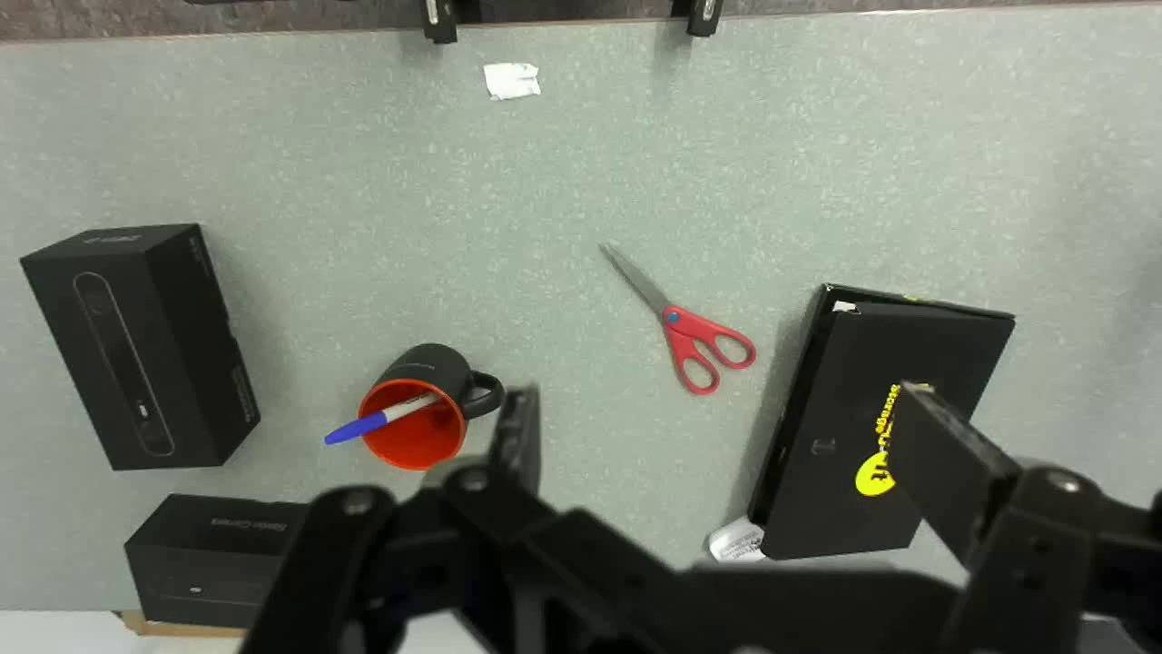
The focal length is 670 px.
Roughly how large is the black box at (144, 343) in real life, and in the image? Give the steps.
Physical size ≈ 21.4 cm
Edges: (104, 229), (188, 466)
Size in pixels = √((188 − 104)² + (466 − 229)²) = 251 px
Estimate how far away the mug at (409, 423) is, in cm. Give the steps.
Physical size ≈ 10.9 cm
Edges: (379, 457), (466, 361)
Size in pixels = √((466 − 379)² + (457 − 361)²) = 130 px
Distance from the camera = focal length × physical size ÷ size in pixels = 670 × 10.9 ÷ 130 = 56.2 cm
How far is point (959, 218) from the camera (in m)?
0.545
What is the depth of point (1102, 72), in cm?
49.3
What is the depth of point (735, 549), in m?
0.666
